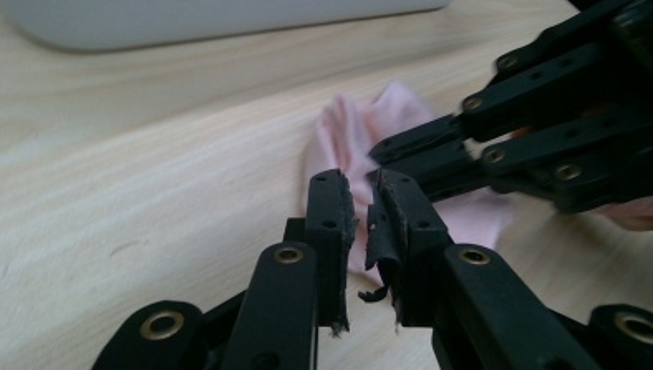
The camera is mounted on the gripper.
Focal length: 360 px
In camera coordinates, point (201, 206) has a depth of 14.1 cm.
From the viewpoint of this photo, point (204, 180) is 14.7 cm away.
Measured in 3D, the distance from point (201, 206) to point (600, 286) is 21.0 cm.
The z-distance from the camera to point (15, 19) is 13.9 cm.
As for point (153, 68) and point (600, 286), the farther away is point (600, 286).
Between point (15, 19) and point (133, 229), the distance is 9.7 cm.
